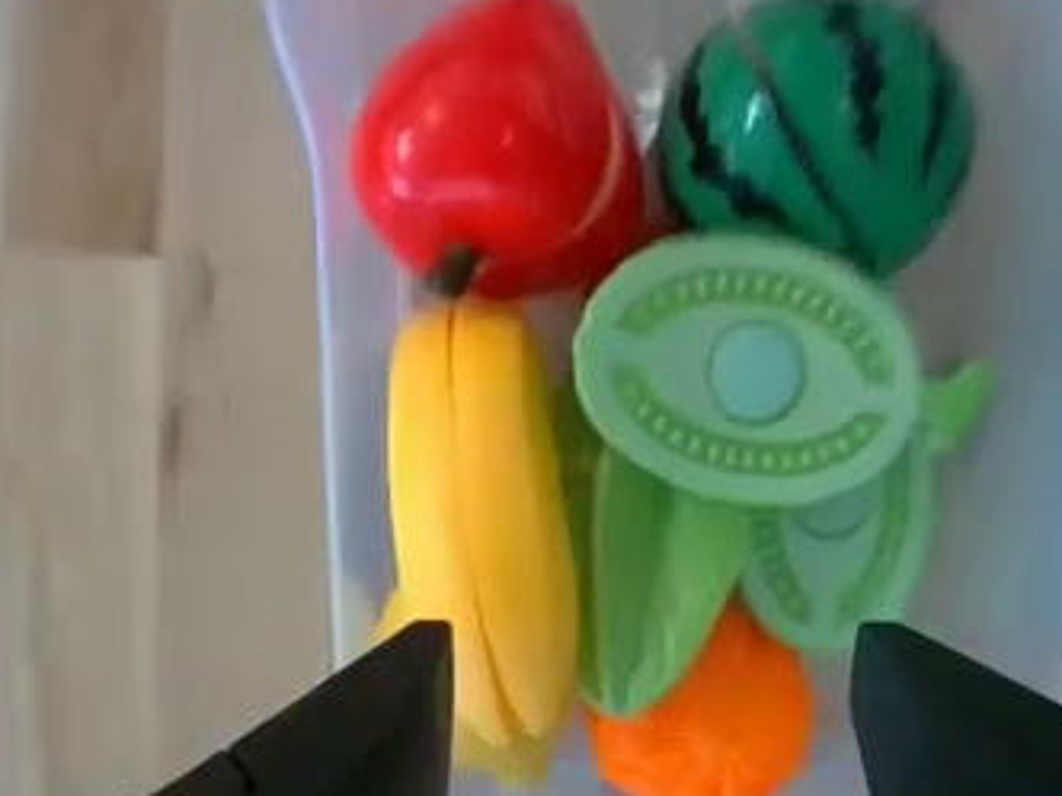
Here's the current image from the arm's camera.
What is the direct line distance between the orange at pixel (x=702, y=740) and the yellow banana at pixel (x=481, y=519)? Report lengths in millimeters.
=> 73 mm
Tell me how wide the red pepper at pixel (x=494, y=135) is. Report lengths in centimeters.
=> 5.7 cm
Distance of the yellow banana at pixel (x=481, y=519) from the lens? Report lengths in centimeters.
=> 19.4 cm
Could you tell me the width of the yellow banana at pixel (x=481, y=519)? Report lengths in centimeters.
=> 3.2 cm
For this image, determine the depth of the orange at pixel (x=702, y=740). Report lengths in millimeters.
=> 226 mm
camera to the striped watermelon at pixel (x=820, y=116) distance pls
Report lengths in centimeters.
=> 19.1 cm
